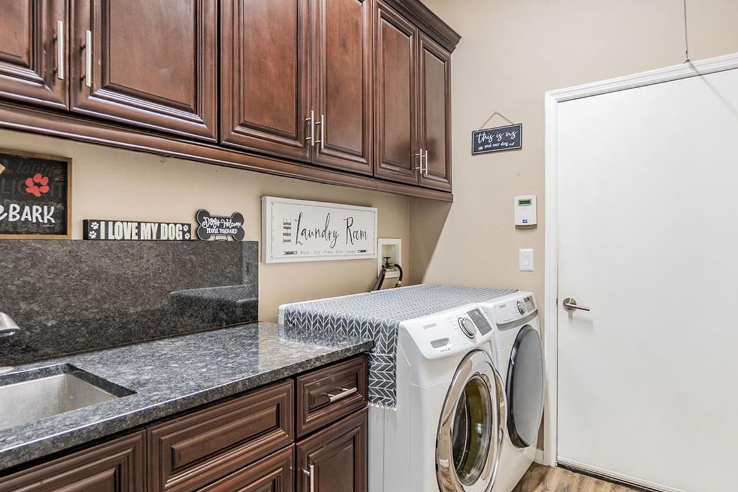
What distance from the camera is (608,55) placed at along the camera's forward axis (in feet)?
8.03

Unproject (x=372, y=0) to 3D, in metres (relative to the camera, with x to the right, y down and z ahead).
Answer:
(0.00, -1.15, 2.11)

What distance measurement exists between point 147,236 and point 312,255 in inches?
34.5

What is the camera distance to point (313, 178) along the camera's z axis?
179 cm

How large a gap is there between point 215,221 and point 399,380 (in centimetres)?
96

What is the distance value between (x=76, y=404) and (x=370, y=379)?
3.05 ft

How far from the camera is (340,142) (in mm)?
1899

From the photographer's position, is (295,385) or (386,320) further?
(386,320)

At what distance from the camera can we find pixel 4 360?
1157 millimetres

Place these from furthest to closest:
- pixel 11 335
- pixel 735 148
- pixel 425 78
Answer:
1. pixel 425 78
2. pixel 735 148
3. pixel 11 335

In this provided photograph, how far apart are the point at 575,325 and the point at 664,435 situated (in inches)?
25.0

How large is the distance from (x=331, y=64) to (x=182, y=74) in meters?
0.74

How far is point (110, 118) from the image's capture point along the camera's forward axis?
1116mm

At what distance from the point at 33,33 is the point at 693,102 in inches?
103

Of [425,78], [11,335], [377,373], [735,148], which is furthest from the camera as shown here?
[425,78]

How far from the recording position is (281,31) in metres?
1.61

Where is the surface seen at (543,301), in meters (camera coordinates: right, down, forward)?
(0.96, 0.32, 2.59)

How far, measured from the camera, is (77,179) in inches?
53.3

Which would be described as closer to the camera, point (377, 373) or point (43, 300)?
point (43, 300)

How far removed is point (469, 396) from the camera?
1827 millimetres

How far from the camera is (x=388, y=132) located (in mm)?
2230

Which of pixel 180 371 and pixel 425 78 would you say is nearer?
pixel 180 371

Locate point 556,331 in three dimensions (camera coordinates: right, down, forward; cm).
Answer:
(102, 48, 256)
